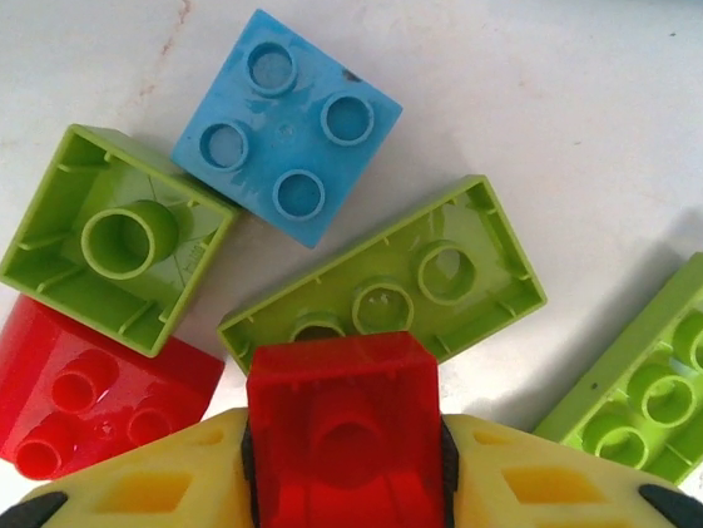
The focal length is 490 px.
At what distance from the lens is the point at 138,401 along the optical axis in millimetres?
99

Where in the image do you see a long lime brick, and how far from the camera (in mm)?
(384,277), 105 mm

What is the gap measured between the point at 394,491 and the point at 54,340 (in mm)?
71

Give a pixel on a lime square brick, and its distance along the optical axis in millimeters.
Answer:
(115, 236), 94 millimeters

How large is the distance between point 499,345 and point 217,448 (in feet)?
0.241

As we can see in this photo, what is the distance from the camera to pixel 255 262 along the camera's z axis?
11.1 cm

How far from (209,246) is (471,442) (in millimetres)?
55

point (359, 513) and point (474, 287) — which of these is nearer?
point (359, 513)

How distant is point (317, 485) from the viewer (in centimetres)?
7.9

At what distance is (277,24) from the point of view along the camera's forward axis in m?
0.086

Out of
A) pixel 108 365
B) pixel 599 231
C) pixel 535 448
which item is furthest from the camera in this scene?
pixel 599 231

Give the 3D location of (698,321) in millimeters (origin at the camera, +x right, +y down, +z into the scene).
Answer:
(80, 13, 114)

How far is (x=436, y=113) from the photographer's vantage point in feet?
0.357

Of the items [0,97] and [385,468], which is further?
[0,97]

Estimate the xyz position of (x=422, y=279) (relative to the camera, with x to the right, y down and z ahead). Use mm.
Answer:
(15, 3, 107)

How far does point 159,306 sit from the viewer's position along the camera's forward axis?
0.326 feet

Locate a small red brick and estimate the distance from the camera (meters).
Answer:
[343, 430], 0.079 meters

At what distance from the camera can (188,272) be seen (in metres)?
0.094

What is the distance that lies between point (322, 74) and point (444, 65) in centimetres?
3.3

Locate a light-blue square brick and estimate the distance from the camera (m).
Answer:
(287,127), 0.089 m

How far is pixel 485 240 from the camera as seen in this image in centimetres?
10.6
